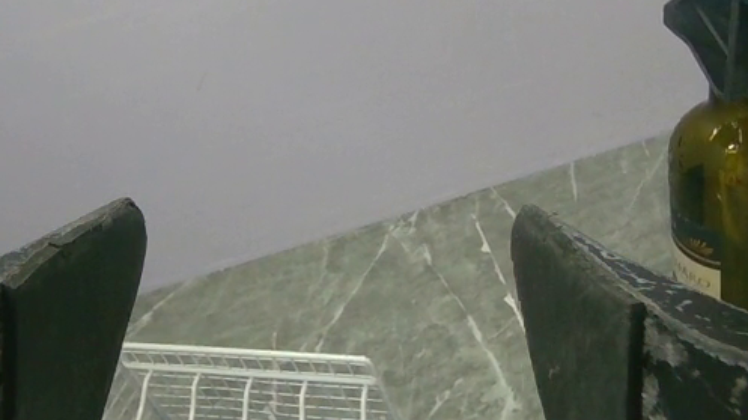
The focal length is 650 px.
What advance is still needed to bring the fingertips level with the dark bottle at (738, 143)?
0.149m.
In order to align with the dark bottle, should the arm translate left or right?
Right.
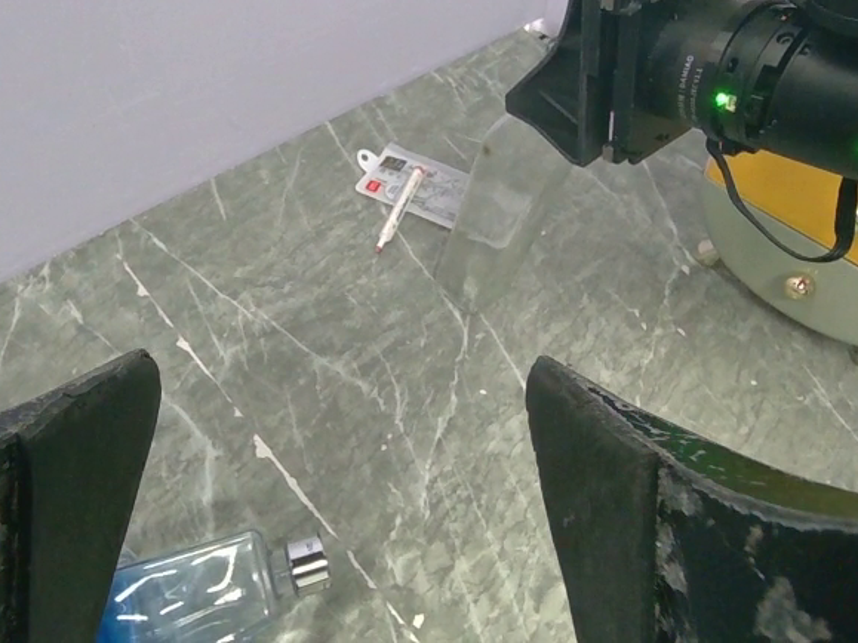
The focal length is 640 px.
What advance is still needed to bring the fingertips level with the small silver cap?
0.038m.
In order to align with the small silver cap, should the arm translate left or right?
Left.
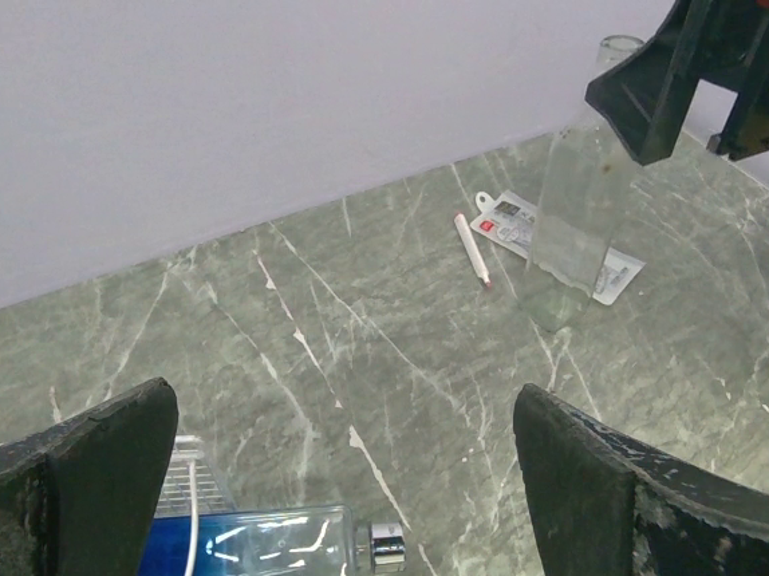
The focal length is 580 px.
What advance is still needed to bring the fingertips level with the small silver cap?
0.054m.
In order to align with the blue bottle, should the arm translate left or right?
Left.
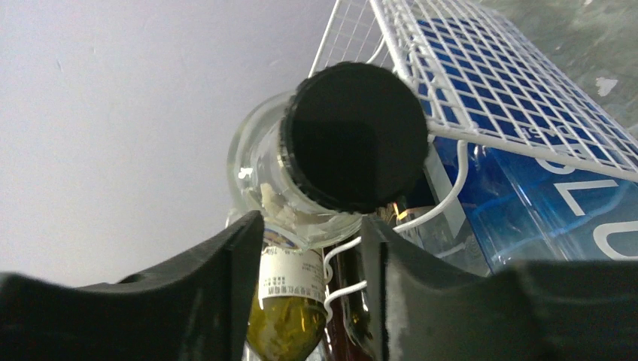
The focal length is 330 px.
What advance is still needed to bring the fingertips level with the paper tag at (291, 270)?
0.035m.
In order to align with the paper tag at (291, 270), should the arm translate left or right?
Left.
